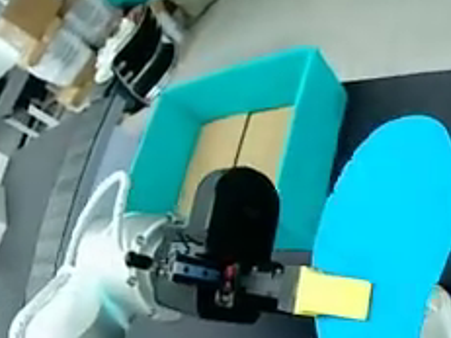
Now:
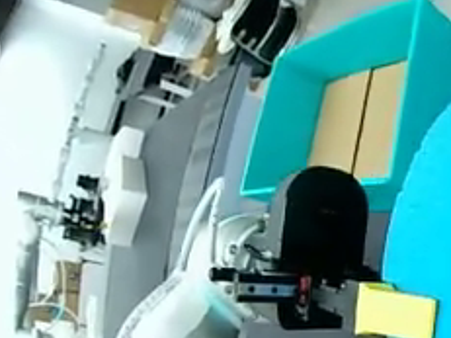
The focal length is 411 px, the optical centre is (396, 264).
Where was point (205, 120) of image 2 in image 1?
[74, 150]
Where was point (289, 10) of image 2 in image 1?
[169, 47]
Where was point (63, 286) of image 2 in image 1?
out of view
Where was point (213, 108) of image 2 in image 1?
[84, 139]
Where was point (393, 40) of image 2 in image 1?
[279, 85]
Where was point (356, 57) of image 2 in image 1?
[237, 99]
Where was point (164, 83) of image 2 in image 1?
[32, 108]
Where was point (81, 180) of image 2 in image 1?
out of view
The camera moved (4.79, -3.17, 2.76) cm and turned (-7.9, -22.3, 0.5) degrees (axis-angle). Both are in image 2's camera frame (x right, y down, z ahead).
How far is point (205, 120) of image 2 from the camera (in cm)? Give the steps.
Match in image 1: (74, 150)
Lens distortion: too large to triangulate
Estimated depth ~ 129.8 cm
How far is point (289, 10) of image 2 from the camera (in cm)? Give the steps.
Match in image 1: (169, 47)
Lens distortion: too large to triangulate
Estimated depth ~ 145.1 cm
